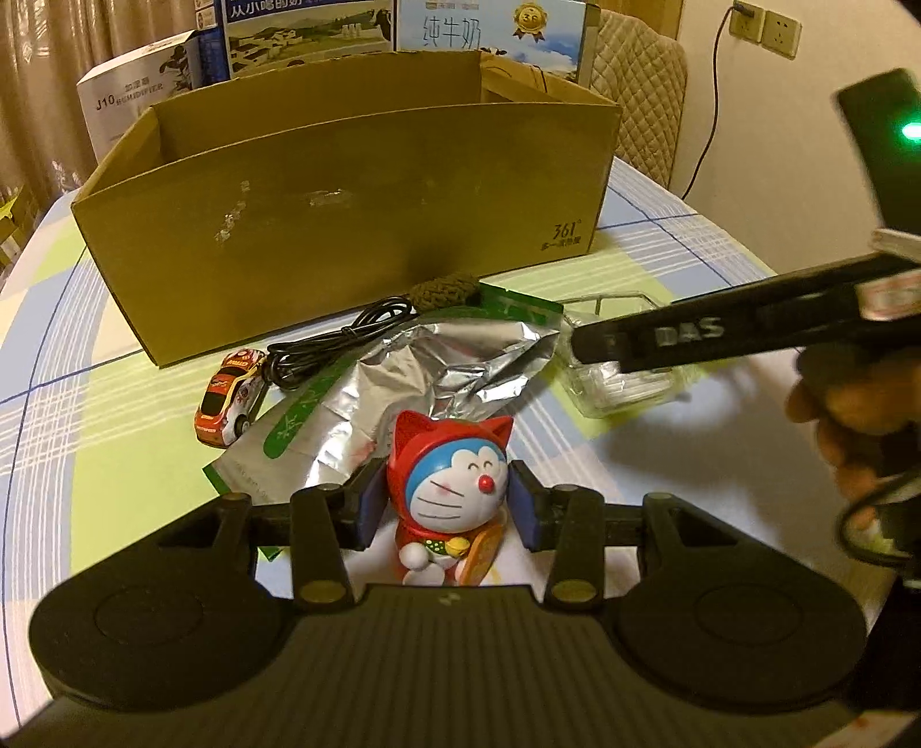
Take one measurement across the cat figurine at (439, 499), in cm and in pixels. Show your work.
Actual size ≈ 3.8 cm
Opposite edges: (390, 496), (502, 503)
Size in pixels = sqrt((502 - 390)^2 + (503 - 496)^2) = 112 px
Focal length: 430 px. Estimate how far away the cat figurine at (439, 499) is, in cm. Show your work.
Depth = focal length * actual size / size in pixels = 430 * 3.8 / 112 = 14.6 cm
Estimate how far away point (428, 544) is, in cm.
14.1
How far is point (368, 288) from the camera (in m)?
0.27
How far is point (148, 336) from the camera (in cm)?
21.8
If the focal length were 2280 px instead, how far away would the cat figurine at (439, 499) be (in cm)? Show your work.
Depth = focal length * actual size / size in pixels = 2280 * 3.8 / 112 = 77.4 cm
